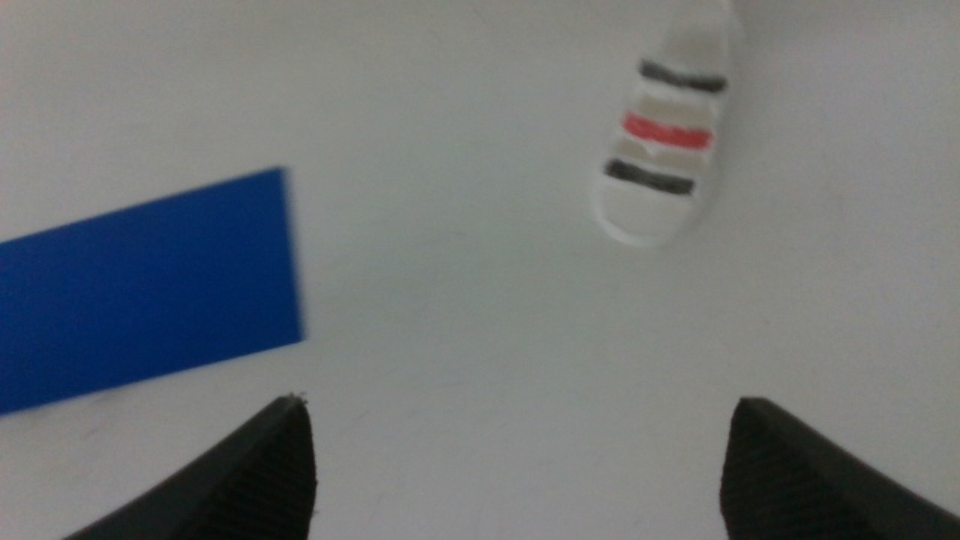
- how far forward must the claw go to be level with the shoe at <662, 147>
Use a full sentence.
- In the pointing direction, the distance still to close between the jaws and the shoe at <662, 147> is 20.1 cm.
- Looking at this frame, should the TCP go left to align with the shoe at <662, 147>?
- no
